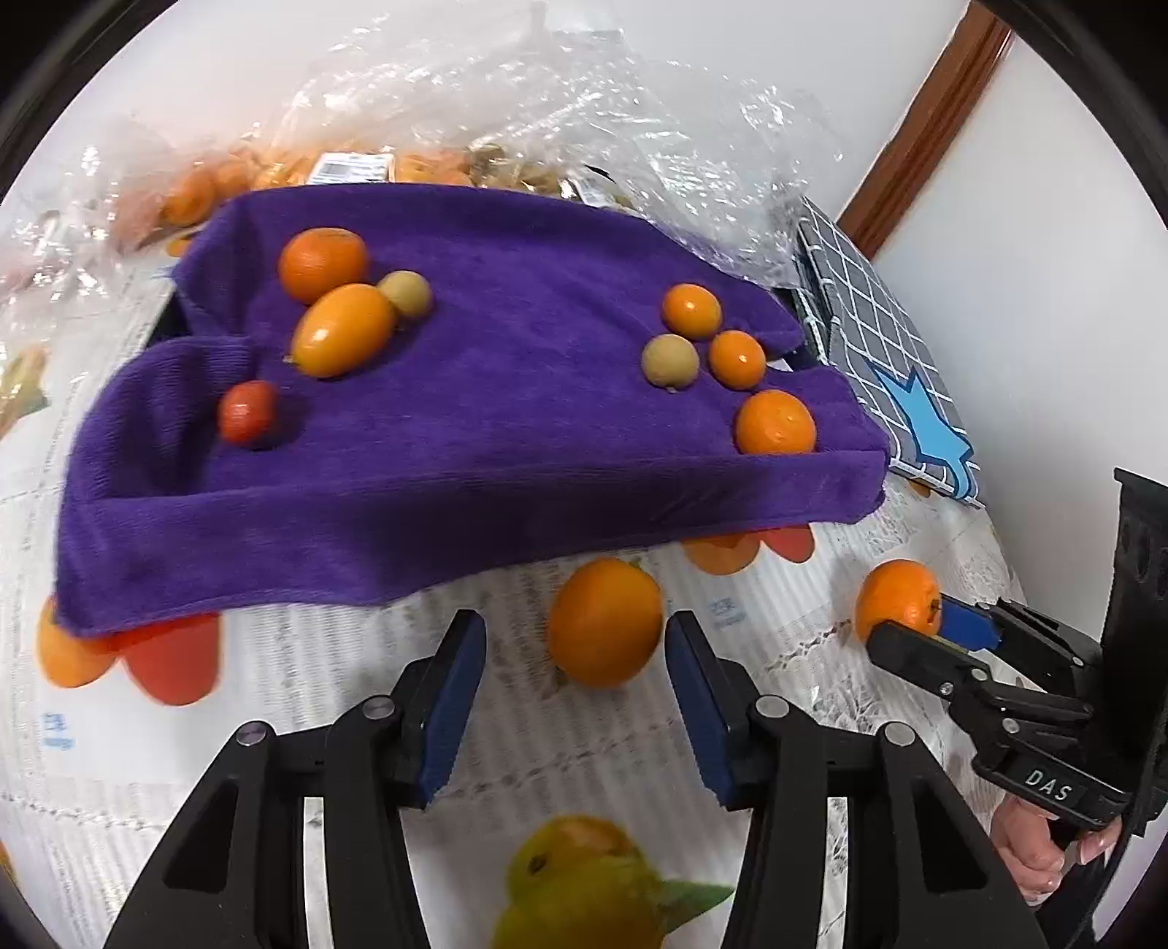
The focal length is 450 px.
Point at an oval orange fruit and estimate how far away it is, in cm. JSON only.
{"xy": [606, 614], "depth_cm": 11.1}
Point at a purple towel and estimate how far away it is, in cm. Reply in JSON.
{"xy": [504, 433], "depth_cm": 16.2}
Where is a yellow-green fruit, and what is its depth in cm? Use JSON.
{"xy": [403, 287], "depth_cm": 16.1}
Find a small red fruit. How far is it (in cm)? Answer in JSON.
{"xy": [249, 403], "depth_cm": 11.0}
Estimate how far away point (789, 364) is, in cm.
25.2
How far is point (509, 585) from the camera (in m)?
0.138
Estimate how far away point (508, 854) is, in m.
0.094
